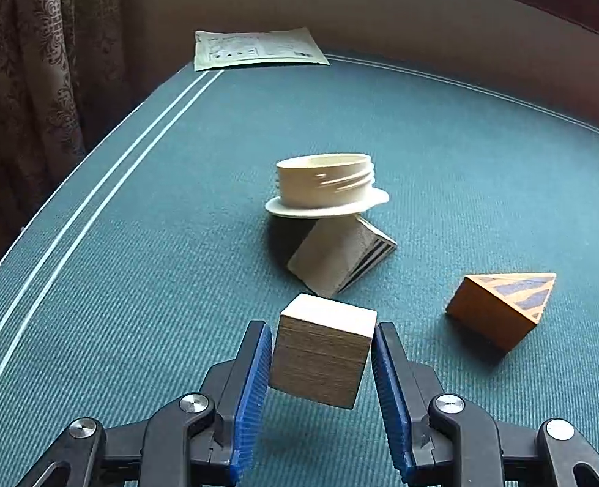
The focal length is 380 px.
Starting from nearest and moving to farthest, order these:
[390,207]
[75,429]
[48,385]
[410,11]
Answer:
[75,429], [48,385], [390,207], [410,11]

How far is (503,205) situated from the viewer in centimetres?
24.1

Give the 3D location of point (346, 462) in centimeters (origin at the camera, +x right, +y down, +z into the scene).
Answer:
(1.7, 8.5, 12.7)

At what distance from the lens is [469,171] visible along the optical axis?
0.872 feet

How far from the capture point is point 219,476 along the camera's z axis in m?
0.07

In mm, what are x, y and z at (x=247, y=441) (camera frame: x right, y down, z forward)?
(-12, 46, 78)

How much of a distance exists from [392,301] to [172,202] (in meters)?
0.14

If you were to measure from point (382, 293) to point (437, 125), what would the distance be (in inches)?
7.83

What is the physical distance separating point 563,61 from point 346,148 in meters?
0.40

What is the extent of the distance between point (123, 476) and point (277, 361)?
6.5 centimetres

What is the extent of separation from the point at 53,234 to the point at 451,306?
0.23 m

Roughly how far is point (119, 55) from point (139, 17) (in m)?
0.07

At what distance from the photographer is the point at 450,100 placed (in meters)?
0.35

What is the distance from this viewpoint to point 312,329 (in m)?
0.12

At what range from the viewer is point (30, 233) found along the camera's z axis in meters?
0.19

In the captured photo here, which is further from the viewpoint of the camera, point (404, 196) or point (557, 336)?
point (404, 196)

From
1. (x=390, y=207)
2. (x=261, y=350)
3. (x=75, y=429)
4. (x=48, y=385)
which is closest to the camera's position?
(x=75, y=429)

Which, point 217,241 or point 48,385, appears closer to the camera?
point 48,385

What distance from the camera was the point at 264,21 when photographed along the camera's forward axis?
1.503ft

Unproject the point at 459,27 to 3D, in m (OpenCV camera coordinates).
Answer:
(0.210, -0.286, 0.407)

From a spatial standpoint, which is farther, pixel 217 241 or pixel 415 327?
pixel 217 241

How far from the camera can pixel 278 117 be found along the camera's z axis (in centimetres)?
29.3

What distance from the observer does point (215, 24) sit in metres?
0.47
